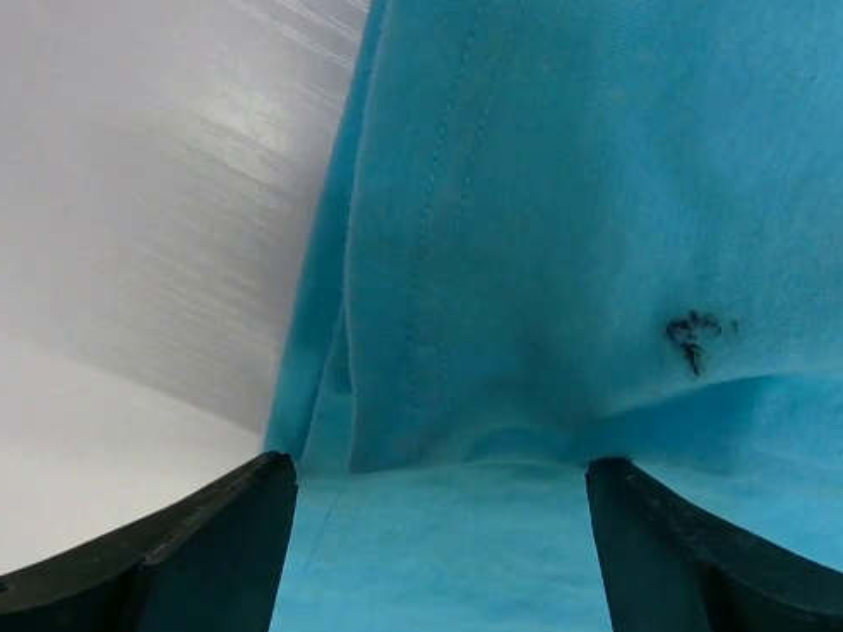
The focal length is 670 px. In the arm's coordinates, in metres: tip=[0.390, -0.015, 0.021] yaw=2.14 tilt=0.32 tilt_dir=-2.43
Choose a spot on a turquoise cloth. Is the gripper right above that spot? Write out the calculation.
Turquoise cloth: at (675, 221)
Spot straight below the gripper: (439, 466)
Error right in the picture ≈ 0.043 m
Error up in the picture ≈ 0.057 m
Picture right, in the arm's axes = (cos(yaw), sin(yaw)) = (cos(2.14), sin(2.14)) = (-0.539, 0.842)
Picture up, in the arm's axes = (-sin(yaw), cos(yaw)) = (-0.842, -0.539)
Move = error right · picture right + error up · picture up = 0.043 · (-0.539, 0.842) + 0.057 · (-0.842, -0.539) = (-0.071, 0.005) m
Target = tip + move = (0.390, -0.015) + (-0.071, 0.005) = (0.319, -0.010) m
Length of the move = √((-0.071)² + 0.005²) = 0.071 m
Lined up (within 0.02 m)? 0.071 ≥ 0.02, so no
